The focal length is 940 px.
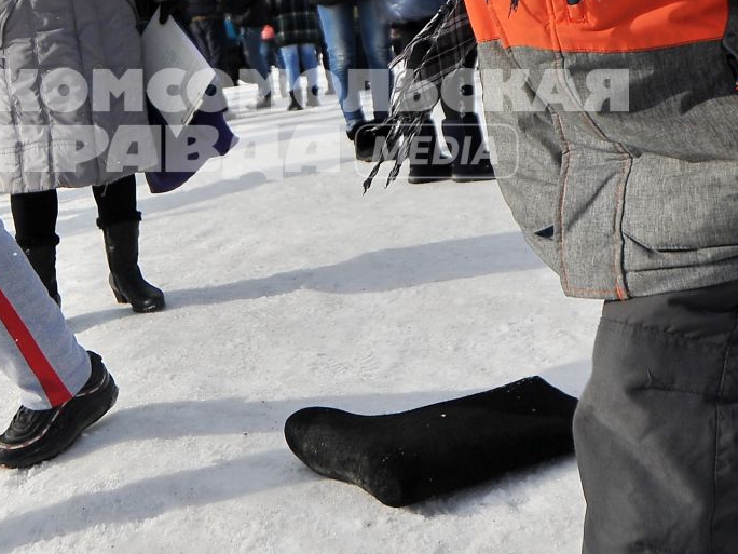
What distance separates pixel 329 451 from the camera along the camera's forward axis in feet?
6.06

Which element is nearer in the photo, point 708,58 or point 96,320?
point 708,58

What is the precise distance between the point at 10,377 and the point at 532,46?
135 centimetres

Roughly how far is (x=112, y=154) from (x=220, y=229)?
4.65 feet

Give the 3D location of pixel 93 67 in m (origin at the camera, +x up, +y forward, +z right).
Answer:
(0.63, 2.69, -0.83)

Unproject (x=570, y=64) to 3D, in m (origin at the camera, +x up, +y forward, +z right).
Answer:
(0.27, 1.19, 0.24)

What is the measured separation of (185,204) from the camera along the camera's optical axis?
4805 mm

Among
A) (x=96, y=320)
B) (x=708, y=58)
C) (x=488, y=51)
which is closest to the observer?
(x=708, y=58)

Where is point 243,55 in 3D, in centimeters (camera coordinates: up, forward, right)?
(281, 1155, -160)

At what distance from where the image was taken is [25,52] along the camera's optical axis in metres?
2.62

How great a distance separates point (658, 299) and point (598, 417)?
0.16 metres

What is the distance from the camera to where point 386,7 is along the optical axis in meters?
4.64

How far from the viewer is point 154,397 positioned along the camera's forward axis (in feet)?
7.63

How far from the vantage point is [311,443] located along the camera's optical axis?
6.19 feet

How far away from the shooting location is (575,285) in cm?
127

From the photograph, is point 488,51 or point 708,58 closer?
point 708,58

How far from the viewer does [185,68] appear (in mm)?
2844

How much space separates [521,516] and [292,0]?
8.79 meters

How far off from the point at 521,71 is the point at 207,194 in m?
3.86

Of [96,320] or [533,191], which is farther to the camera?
[96,320]

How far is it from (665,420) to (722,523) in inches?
4.7

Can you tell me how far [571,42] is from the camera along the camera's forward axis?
1181mm

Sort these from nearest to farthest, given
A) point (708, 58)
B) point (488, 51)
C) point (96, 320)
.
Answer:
point (708, 58)
point (488, 51)
point (96, 320)
